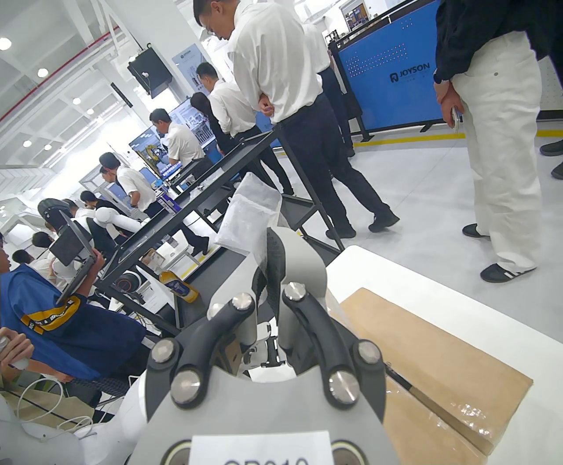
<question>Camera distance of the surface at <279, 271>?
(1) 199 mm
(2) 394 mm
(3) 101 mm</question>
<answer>(3)</answer>
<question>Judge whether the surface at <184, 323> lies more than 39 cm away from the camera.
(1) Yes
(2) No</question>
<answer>(1)</answer>
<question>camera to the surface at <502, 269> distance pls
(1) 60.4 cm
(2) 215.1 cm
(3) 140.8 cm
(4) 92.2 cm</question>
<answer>(4)</answer>
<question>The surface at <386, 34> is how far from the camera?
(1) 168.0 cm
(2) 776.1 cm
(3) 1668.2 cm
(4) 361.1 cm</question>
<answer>(1)</answer>
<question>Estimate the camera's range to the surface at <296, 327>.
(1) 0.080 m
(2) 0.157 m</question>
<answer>(1)</answer>
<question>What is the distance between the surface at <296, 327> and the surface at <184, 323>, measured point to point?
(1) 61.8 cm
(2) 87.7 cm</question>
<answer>(2)</answer>
